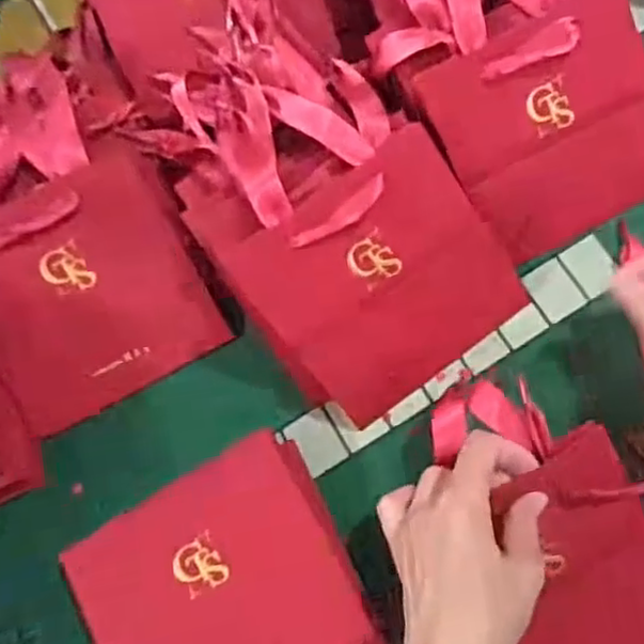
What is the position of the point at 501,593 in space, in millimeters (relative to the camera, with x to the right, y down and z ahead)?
(87, 129, 327)

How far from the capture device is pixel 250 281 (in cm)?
43.4

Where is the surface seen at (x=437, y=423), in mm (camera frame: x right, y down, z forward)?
(71, 59, 410)

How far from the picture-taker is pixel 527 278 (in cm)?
46.3

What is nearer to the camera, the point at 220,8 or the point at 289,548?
the point at 289,548

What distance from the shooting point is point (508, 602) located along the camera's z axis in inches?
12.85

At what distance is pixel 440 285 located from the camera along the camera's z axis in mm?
444

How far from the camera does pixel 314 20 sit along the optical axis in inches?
20.43

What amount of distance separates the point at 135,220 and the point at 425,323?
0.200 m

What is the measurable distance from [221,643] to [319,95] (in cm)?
32.7

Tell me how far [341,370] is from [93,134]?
0.218 meters

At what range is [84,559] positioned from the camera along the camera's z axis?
17.73 inches

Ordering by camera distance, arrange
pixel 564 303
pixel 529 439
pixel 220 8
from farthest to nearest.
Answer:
1. pixel 220 8
2. pixel 564 303
3. pixel 529 439

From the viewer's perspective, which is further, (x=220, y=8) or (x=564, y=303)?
(x=220, y=8)

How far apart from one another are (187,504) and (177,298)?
139 mm

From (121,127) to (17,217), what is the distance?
0.085 m

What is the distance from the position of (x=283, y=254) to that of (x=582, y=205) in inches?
7.85

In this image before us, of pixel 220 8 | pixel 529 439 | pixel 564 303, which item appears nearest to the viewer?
pixel 529 439

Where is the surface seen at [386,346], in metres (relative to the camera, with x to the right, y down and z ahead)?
(0.045, 0.016, 0.451)

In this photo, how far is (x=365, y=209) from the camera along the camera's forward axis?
0.419 meters

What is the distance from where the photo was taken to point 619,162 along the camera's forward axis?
44.1cm

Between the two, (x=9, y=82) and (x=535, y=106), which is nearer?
(x=535, y=106)

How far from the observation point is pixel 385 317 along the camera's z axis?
44.4 centimetres
